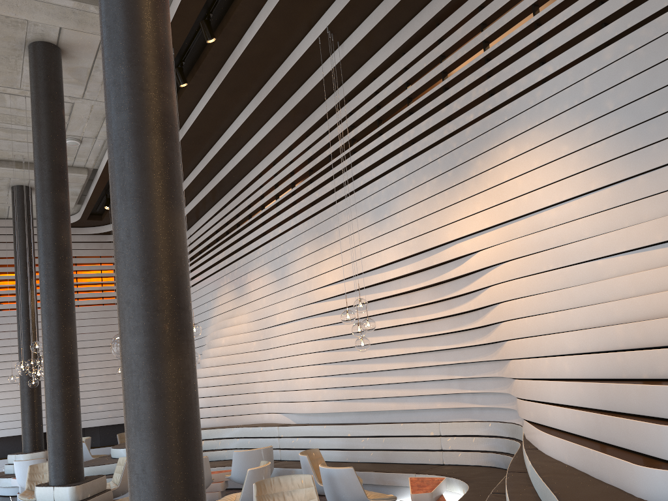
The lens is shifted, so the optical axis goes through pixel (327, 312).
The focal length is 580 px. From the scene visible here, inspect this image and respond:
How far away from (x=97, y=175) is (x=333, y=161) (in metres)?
5.99

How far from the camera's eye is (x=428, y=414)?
7401 millimetres

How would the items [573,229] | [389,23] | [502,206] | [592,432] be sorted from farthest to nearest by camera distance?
[389,23] > [502,206] > [573,229] > [592,432]

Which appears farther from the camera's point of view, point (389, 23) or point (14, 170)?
point (14, 170)

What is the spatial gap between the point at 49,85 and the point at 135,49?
485cm

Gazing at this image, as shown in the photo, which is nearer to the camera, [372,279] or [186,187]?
[372,279]

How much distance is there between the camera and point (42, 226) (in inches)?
266

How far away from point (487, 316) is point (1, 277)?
1259cm

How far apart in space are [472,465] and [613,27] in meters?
4.78

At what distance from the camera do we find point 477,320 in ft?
19.7

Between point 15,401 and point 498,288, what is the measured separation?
12750 millimetres

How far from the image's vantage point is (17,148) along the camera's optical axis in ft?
33.5

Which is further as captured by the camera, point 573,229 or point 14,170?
point 14,170

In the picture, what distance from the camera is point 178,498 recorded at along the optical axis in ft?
9.09

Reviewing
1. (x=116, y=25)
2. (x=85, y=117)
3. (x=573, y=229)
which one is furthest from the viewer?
(x=85, y=117)

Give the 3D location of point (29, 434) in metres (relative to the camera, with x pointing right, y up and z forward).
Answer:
(-5.72, -2.33, 11.05)

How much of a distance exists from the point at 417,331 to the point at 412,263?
923 millimetres

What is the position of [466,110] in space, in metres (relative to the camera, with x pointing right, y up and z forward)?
(1.40, 2.04, 5.81)

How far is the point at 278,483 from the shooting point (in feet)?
17.3

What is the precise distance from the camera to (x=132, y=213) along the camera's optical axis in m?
2.89

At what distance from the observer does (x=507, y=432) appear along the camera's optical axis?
255 inches

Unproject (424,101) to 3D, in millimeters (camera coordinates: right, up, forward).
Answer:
(1065, 2319, 6313)

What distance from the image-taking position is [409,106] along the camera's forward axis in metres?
6.46
